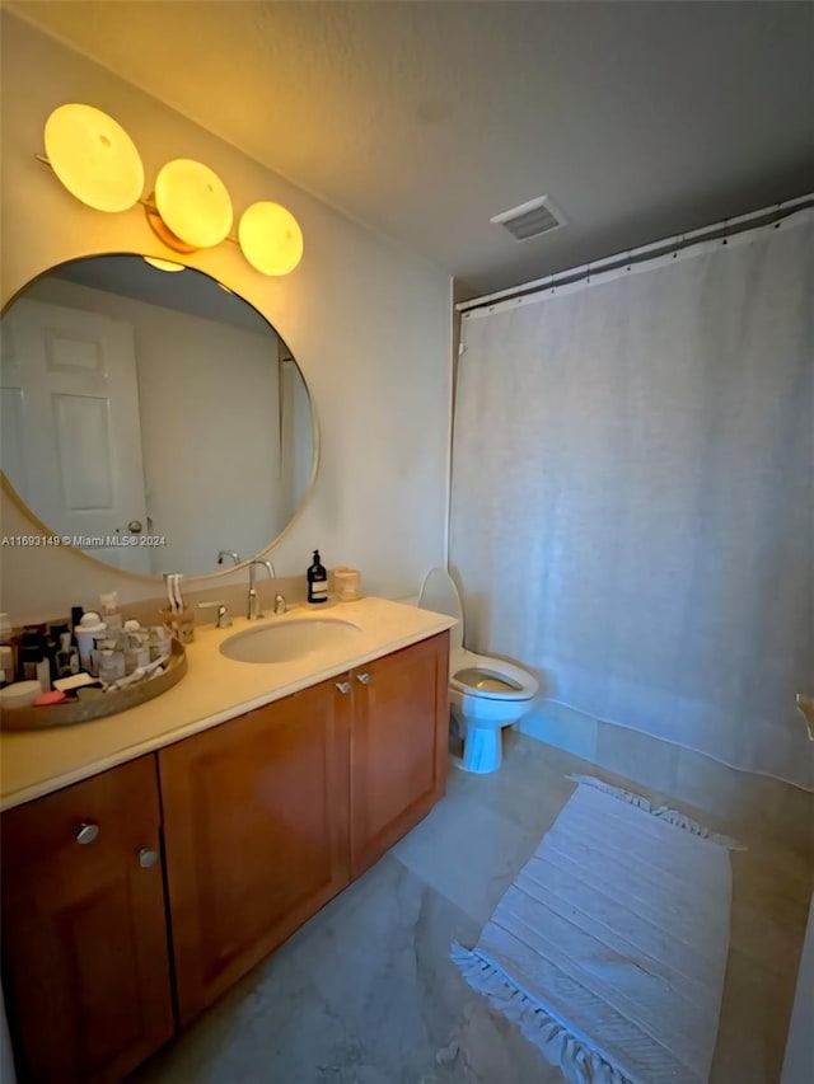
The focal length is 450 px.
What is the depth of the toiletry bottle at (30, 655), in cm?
95.2
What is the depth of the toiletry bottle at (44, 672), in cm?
94.2
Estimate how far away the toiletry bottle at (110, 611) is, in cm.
109.8
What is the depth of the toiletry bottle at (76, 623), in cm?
105.8
